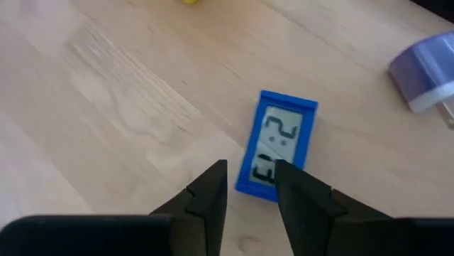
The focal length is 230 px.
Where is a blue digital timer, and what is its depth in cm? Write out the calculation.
Pixel: (279, 145)
Edge pixels: (264, 198), (291, 96)
Apparent span = sqrt((291 - 264)**2 + (198 - 96)**2) = 106 px
True span ~ 5.8 cm
Depth = focal length * true span / apparent span = 230 * 5.8 / 106 = 12.6 cm
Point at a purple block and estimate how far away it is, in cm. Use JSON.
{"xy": [422, 71], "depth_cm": 12.4}
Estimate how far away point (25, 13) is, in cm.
19.4
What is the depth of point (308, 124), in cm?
12.9
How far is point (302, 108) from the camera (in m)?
0.131
